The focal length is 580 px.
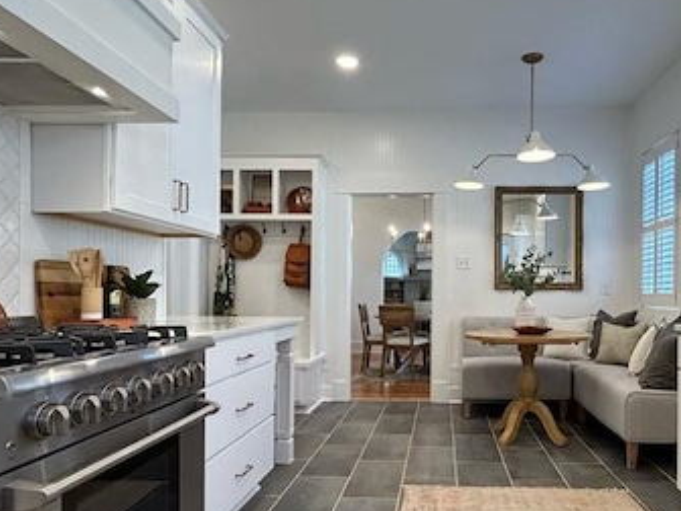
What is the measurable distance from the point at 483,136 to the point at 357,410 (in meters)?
2.86

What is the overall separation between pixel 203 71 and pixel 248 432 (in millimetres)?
1783

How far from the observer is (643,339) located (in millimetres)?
3874

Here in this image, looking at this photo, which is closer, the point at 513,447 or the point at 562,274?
the point at 513,447

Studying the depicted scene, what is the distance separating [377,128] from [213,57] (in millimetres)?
2727

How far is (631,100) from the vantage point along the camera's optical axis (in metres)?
5.11

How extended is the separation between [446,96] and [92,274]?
3.68m

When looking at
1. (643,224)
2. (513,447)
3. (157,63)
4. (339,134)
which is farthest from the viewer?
(339,134)

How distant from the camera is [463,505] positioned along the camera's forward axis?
8.76ft

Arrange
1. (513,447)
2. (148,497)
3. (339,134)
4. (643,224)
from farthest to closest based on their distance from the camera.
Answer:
1. (339,134)
2. (643,224)
3. (513,447)
4. (148,497)

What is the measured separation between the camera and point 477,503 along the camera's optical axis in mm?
2686

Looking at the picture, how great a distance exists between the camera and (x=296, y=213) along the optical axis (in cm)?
558

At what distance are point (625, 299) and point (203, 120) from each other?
417 centimetres

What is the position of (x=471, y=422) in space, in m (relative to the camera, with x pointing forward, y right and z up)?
(4.55, 1.08, -1.37)

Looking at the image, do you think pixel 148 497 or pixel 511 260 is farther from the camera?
pixel 511 260

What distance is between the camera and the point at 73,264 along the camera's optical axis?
2519mm

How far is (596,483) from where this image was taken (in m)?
2.92

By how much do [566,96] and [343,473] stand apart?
3826mm

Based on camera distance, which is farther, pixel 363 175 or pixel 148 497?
pixel 363 175

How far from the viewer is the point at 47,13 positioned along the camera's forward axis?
157cm

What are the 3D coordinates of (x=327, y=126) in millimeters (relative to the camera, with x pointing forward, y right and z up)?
(5843, -87, 1243)

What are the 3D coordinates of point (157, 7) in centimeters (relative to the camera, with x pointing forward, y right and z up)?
(221, -62, 86)

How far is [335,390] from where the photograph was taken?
18.5 ft
